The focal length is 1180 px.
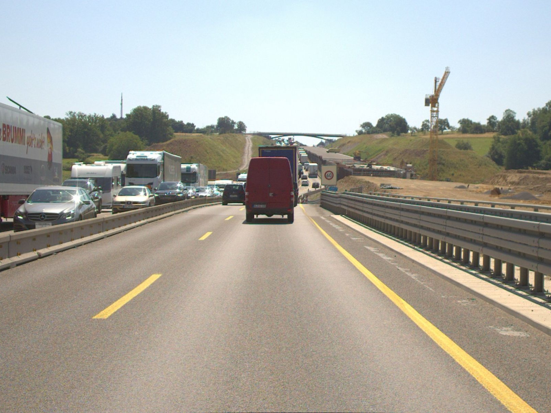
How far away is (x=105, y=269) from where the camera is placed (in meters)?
21.1

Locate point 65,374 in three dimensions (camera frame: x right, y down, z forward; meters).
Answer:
(-1.70, 1.35, 9.57)

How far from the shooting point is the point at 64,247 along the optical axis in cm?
2589

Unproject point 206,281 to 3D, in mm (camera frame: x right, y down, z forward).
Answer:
(-1112, 1192, 18992)

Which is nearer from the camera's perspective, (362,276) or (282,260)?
(362,276)

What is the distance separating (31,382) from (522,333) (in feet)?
18.6

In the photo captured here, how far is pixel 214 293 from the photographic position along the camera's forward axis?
667 inches

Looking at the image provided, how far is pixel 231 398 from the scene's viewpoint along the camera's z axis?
338 inches

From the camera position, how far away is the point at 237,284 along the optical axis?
18382 mm

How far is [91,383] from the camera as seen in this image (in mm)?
9163

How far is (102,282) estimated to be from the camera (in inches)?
732

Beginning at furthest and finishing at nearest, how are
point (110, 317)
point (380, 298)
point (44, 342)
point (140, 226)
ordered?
point (140, 226), point (380, 298), point (110, 317), point (44, 342)

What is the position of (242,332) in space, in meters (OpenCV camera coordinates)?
(-0.34, 1.32, 12.44)

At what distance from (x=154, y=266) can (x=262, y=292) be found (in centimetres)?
554

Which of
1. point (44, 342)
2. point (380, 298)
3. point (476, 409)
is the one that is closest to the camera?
point (476, 409)

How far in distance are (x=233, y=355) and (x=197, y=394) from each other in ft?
7.01

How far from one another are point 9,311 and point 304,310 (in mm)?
3603

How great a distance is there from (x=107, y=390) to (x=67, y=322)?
4496 mm

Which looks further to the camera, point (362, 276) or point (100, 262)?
point (100, 262)

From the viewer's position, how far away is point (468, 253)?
23.2 m

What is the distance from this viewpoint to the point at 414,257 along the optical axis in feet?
83.1

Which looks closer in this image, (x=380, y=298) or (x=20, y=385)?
(x=20, y=385)

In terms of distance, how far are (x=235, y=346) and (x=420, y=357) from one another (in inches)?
73.9
